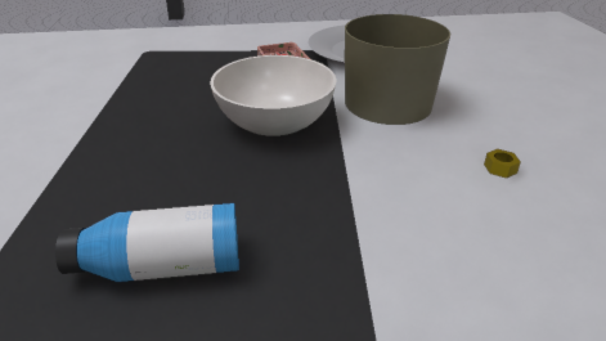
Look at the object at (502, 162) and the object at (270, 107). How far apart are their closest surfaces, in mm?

156

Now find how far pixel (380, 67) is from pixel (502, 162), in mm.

147

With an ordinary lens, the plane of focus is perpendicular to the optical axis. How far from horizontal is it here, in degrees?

54

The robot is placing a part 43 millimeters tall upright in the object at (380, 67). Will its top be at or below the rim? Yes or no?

Yes.

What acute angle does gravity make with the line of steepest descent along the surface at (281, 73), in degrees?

24

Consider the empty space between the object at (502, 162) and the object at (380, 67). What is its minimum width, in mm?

91

